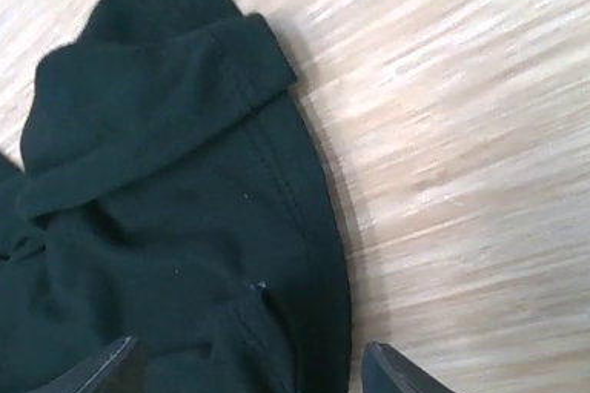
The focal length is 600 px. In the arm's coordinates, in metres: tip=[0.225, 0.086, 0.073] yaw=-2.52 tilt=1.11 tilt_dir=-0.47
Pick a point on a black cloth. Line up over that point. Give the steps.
Black cloth: at (163, 217)
Going straight down, the gripper lands at: (382, 339)
Error right in the picture ≈ -0.096 m
Error up in the picture ≈ 0.047 m
Picture right, in the arm's axes = (cos(yaw), sin(yaw)) = (cos(-2.52), sin(-2.52)) = (-0.813, -0.582)
Picture up, in the arm's axes = (-sin(yaw), cos(yaw)) = (0.582, -0.813)
Move = error right × picture right + error up × picture up = -0.096 × (-0.813, -0.582) + 0.047 × (0.582, -0.813) = (0.105, 0.018) m
Target = tip + move = (0.225, 0.086) + (0.105, 0.018) = (0.330, 0.104) m
Distance to move = √(0.105² + 0.018²) = 0.107 m
Lined up already (within 0.02 m)? 0.107 ≥ 0.02, so no
